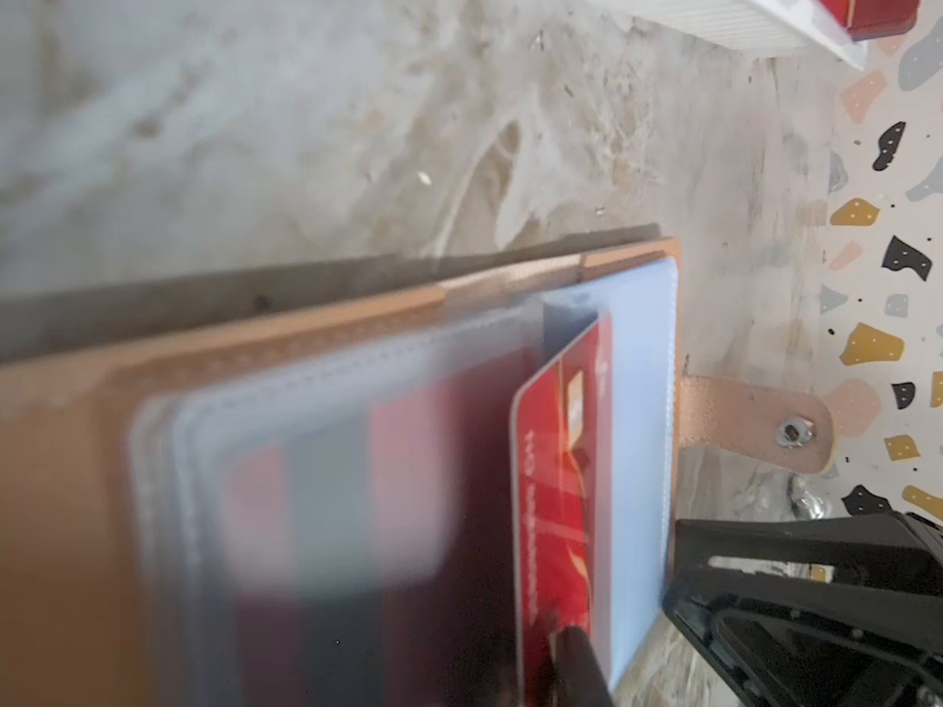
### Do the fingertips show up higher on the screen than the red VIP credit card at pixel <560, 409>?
no

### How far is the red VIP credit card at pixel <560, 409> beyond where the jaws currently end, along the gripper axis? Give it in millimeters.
14 mm

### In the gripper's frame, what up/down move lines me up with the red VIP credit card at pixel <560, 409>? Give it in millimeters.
up 36 mm

